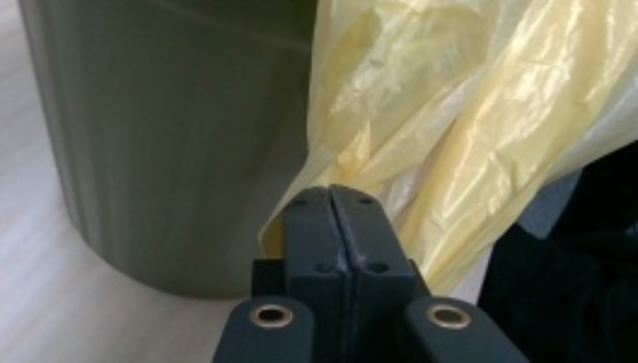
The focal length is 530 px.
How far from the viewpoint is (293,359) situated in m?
0.06

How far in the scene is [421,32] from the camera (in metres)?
0.12

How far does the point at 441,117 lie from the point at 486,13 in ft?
0.10

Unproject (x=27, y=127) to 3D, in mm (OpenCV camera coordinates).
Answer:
(-171, -32, 295)

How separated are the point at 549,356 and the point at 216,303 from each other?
0.27 m

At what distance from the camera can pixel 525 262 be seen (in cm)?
47.6

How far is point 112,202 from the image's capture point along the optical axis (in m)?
0.21

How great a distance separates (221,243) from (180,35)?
0.10 meters

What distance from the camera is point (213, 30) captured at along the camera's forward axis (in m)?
0.14

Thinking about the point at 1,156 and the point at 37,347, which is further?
the point at 1,156

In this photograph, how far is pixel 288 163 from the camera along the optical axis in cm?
19.1

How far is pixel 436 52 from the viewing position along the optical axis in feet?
0.43

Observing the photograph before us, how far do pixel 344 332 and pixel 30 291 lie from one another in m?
0.21

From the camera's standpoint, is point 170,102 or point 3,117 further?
point 3,117

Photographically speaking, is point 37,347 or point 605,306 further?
point 605,306

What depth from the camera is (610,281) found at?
18.94 inches

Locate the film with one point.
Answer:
(407, 112)

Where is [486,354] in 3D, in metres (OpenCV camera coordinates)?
(0.021, 0.021, 0.066)
